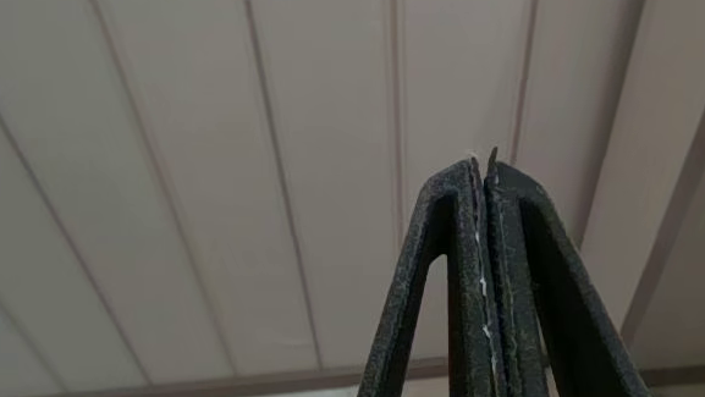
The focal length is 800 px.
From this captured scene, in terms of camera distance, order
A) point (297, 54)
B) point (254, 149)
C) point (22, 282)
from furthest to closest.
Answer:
1. point (22, 282)
2. point (254, 149)
3. point (297, 54)

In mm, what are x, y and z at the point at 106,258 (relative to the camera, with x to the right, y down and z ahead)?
(-284, 69, 956)

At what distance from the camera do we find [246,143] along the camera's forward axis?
32.66 inches

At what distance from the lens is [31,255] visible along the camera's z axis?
0.941 metres

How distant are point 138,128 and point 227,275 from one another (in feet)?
0.853

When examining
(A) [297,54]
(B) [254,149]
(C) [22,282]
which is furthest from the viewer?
(C) [22,282]

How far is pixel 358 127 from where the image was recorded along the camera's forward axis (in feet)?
2.705

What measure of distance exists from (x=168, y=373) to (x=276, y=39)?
617 millimetres

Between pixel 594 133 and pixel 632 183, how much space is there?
4.84 inches

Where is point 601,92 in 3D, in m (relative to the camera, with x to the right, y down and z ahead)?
(0.257, -0.110, 0.805)

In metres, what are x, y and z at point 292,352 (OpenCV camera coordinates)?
(-0.083, 0.218, 1.148)

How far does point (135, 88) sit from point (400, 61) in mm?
250

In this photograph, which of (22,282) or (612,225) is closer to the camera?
(612,225)

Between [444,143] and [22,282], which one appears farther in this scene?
[22,282]

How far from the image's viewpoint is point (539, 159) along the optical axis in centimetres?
87.6

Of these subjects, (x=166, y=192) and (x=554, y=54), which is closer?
(x=554, y=54)

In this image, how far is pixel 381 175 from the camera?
2.897 ft

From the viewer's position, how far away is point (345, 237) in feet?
3.143

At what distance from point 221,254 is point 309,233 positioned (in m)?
0.110

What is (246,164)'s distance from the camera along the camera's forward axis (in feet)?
2.804

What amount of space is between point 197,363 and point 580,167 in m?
0.606

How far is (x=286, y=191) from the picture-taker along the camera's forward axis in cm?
88.9

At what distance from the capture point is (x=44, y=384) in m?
1.160
